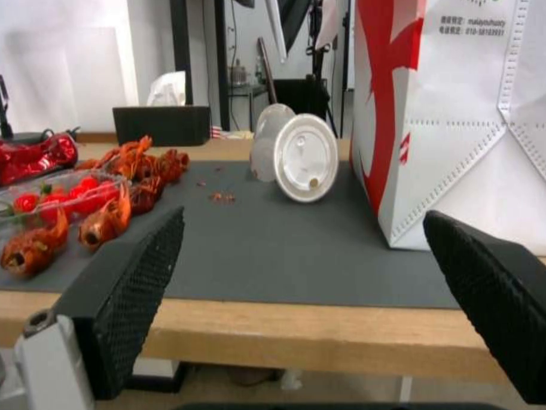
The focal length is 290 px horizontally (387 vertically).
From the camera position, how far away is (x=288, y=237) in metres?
0.32

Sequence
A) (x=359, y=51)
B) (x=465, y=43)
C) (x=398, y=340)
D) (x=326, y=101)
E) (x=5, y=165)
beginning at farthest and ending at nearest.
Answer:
(x=326, y=101) > (x=5, y=165) > (x=359, y=51) > (x=465, y=43) > (x=398, y=340)

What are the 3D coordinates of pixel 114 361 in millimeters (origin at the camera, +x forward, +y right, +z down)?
(73, -40, 29)

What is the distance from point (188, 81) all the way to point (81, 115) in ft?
1.05

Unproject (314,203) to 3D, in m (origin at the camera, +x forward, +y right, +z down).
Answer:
(0.400, 0.057, -0.002)

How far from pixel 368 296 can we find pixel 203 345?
12.7 centimetres

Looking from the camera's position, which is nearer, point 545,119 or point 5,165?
point 545,119

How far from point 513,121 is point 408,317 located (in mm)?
175

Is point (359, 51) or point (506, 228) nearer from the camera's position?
point (506, 228)

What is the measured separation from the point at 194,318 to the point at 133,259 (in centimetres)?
14.1

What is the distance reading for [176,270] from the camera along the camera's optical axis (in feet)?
0.88

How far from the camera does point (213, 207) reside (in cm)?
39.7

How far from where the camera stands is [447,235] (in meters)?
0.10

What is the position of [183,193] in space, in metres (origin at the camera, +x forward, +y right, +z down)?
(0.447, -0.136, -0.014)

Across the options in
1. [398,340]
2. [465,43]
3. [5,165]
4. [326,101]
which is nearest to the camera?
[398,340]

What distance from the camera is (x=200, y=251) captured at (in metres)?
0.30

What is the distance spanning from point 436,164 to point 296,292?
6.30 inches

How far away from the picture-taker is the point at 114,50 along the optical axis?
783 millimetres

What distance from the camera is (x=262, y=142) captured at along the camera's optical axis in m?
0.47

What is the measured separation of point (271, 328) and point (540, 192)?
0.27 metres

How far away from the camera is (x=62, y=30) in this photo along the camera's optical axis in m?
0.82

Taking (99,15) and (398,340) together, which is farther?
(99,15)

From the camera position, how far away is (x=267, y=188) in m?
0.46
